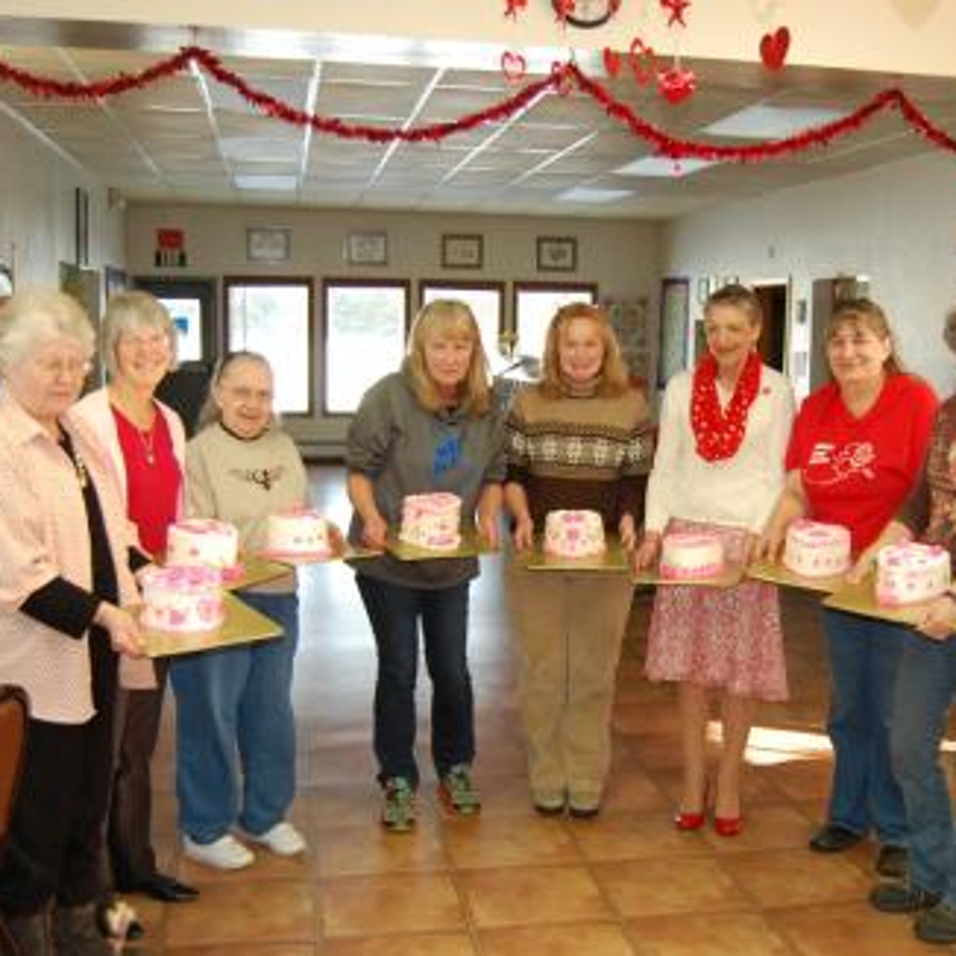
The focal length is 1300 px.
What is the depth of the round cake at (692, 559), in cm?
328.5
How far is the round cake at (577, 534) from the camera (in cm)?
337.7
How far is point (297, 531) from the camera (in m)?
3.152
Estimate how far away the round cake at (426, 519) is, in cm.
331.8
